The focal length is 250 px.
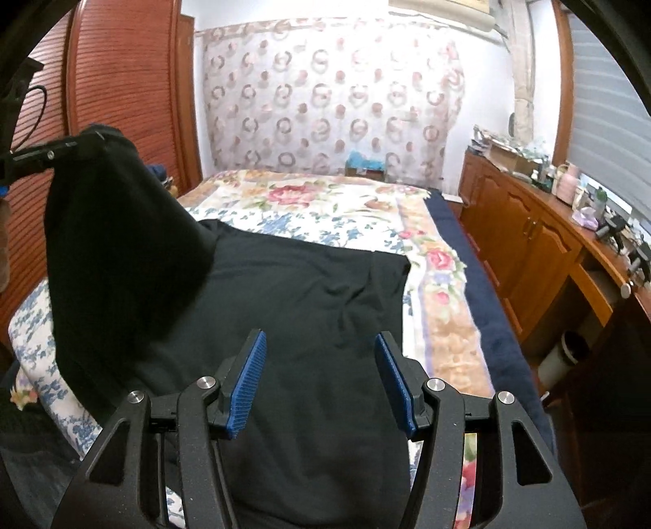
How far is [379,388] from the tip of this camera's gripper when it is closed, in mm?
95

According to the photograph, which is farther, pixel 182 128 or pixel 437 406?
pixel 182 128

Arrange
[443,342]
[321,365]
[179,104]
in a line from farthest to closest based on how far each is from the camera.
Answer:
[179,104] > [443,342] > [321,365]

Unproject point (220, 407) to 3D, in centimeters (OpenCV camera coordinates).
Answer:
(-3.1, 4.3, 6.7)

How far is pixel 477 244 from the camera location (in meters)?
1.637

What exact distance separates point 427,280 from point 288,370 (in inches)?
25.27

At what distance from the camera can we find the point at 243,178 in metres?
1.443

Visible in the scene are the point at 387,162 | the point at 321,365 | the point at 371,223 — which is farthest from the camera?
the point at 387,162

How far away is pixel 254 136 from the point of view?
2.004 m

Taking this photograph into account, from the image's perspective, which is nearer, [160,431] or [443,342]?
[160,431]

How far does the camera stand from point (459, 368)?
1.565ft

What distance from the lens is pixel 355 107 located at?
5.738ft

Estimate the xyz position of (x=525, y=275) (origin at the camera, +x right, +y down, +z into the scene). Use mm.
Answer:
(1096, 29, 994)

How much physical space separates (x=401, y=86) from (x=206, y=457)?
2255mm

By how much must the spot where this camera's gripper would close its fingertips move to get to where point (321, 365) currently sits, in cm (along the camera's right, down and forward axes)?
(0.1, 4.5, 7.5)

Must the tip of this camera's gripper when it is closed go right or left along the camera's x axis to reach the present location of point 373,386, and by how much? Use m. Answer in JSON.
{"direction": "right", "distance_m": 0.044}

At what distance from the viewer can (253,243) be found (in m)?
0.370

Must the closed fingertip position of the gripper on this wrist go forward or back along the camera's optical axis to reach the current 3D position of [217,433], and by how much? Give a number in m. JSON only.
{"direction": "back", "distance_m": 0.070}

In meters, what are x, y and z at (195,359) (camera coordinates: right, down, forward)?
(-0.115, 0.083, 0.205)

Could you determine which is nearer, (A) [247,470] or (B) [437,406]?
(B) [437,406]

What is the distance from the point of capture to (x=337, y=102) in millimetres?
1744

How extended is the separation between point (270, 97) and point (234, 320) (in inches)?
86.32

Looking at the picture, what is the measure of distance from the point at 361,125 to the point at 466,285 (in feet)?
5.567

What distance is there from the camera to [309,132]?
6.336ft

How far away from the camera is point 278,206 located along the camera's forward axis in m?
1.148

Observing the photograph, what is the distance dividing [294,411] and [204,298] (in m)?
0.172

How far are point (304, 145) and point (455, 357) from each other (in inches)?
80.02
